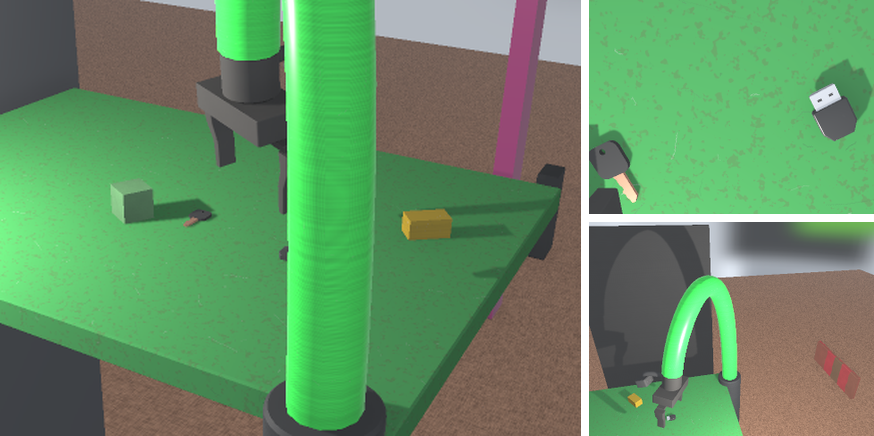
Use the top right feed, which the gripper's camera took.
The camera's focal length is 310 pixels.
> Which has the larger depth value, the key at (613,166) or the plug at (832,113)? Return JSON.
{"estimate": "key"}
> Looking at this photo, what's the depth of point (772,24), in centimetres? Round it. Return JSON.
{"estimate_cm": 16}
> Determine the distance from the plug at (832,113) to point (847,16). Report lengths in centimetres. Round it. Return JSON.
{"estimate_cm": 5}
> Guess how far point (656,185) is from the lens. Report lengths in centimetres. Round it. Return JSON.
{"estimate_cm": 19}
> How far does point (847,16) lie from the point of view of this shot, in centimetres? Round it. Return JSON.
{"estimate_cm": 16}
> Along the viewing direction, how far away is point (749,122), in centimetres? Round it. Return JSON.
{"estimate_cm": 17}
